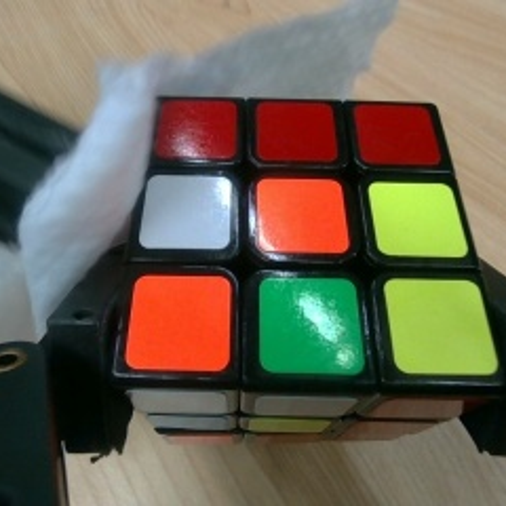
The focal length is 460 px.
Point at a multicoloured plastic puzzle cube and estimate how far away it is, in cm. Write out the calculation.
Location: (304, 334)
Opposite edges: (131, 269), (477, 269)
Apparent size = 477 − 131 = 346 px
Actual size ≈ 4.8 cm
Depth = focal length × actual size ÷ apparent size = 460 × 4.8 ÷ 346 = 6.4 cm
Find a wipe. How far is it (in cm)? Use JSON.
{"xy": [68, 205], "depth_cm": 7.2}
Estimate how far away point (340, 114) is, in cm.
7.6
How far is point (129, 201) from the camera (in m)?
0.072
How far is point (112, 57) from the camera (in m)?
0.286
